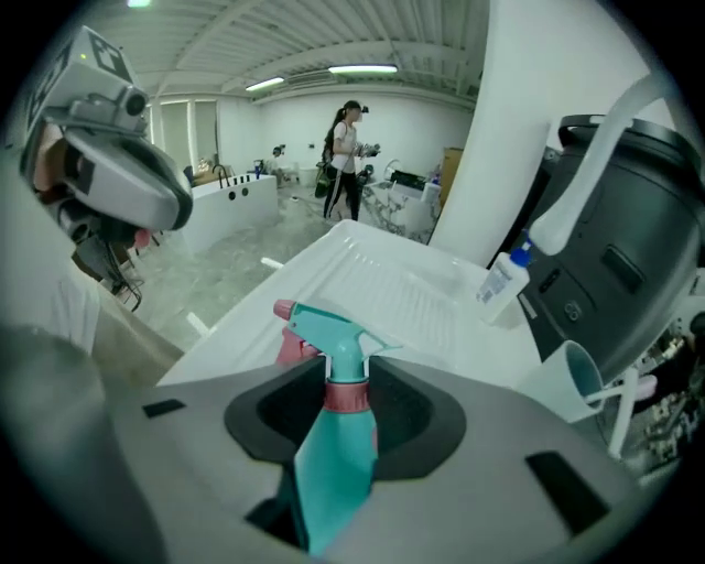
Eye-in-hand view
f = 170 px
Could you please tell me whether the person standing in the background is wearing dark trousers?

Yes, dark trousers.

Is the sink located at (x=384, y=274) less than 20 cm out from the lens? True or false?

False.

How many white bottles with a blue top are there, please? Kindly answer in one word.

One

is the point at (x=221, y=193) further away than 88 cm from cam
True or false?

True.

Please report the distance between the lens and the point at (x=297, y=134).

405.2 cm.

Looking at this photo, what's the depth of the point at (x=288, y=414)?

6.8 cm.

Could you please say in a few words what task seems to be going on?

Handling a spray bottle at a sink

